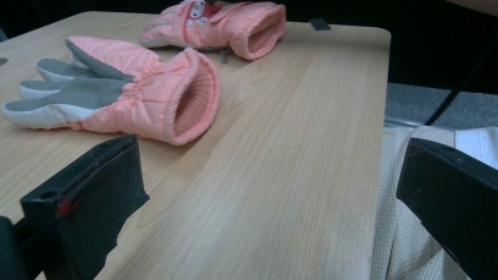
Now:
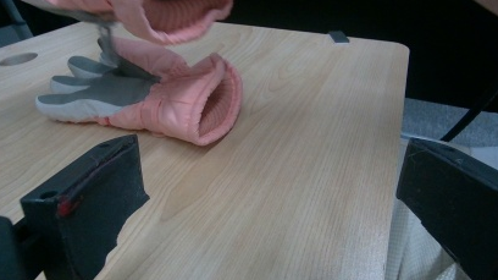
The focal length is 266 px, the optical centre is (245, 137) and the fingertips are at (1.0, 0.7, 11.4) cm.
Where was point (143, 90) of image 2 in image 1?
[116, 90]
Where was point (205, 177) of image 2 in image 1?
[184, 178]
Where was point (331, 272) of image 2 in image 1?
[316, 269]
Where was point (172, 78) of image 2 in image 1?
[146, 77]
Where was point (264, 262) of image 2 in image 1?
[246, 263]
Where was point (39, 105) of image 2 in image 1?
[7, 113]
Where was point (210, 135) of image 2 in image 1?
[188, 133]
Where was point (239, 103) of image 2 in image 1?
[218, 98]
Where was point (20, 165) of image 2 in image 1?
out of view
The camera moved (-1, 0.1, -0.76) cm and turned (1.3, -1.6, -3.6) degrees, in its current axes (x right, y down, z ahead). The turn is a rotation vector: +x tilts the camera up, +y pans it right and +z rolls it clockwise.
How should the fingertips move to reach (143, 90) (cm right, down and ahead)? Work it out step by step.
Same point in image 1: (116, 90)
Lens distortion: small
Without the rotation = (116, 90) rotated by (-1.3, 1.6, 3.6) degrees = (128, 89)
Disparity in x = 128 - 143 = -15 px
Pixels from centre = 128 - 245 = -117 px
Depth = (focal length · move right - pixels from centre · move ahead) / disparity = (266 · (-1) - (-117) · (-0.76)) / (-15) = (-266 - 88.92) / (-15) = -354.92 / (-15) = 23.7 cm
Right of the camera = (x - centre x) · depth / focal length = (143 - 245) · 23.7 / 266 = -9.1 cm
Down from the camera = (y - centre y) · depth / focal length = (90 - 137) · 23.7 / 266 = -4.2 cm
From the fingertips = (right, down, depth) - fingertips = (-9.1, -4.2, 23.7) - (1.0, 0.7, 11.4) = (-10.1, -4.9, 12.3) cm
Between the fingers? no
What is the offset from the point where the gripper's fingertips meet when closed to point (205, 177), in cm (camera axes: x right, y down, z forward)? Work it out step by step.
Same point in image 1: (184, 178)
Lens distortion: small
Without the rotation = (184, 178) rotated by (-1.3, 1.6, 3.6) degrees = (189, 180)
Disparity in x = 189 - 205 = -16 px
Pixels from centre = 189 - 245 = -56 px
Depth = (focal length · move right - pixels from centre · move ahead) / disparity = (266 · (-1) - (-56) · (-0.76)) / (-16) = (-266 - 42.56) / (-16) = -308.56 / (-16) = 19.3 cm
Right of the camera = (x - centre x) · depth / focal length = (205 - 245) · 19.3 / 266 = -2.9 cm
Down from the camera = (y - centre y) · depth / focal length = (177 - 137) · 19.3 / 266 = 2.9 cm
From the fingertips = (right, down, depth) - fingertips = (-2.9, 2.9, 19.3) - (1.0, 0.7, 11.4) = (-3.9, 2.2, 7.9) cm
Between the fingers? no
